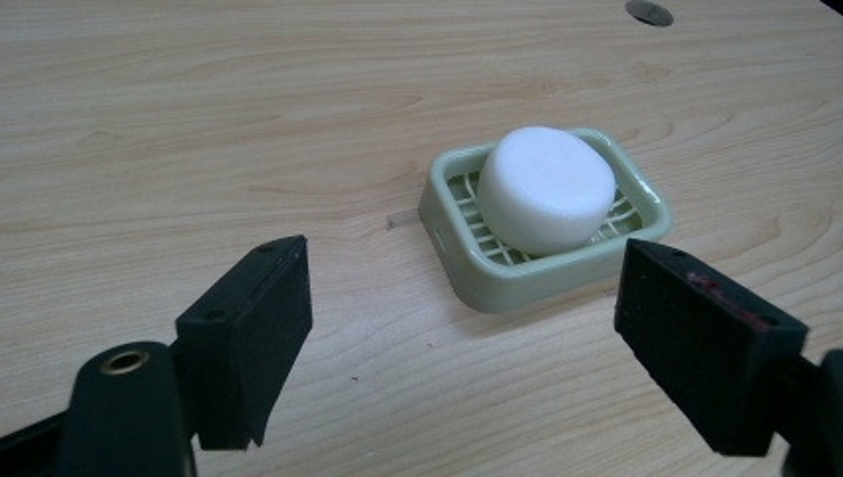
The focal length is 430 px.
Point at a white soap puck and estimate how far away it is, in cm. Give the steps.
Pixel: (545, 189)
Edge pixels: (485, 161), (604, 221)
Span in pixels = sqrt((604 - 485)**2 + (221 - 161)**2) = 133 px
Actual span ~ 6.4 cm
Distance = focal length * actual span / span in pixels = 430 * 6.4 / 133 = 20.7 cm
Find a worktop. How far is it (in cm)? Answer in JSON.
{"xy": [201, 120], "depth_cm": 26.6}
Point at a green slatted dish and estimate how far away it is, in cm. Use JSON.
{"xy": [452, 205], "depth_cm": 21.3}
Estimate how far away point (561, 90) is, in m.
0.335
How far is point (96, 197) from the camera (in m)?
0.226
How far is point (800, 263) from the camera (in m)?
0.266
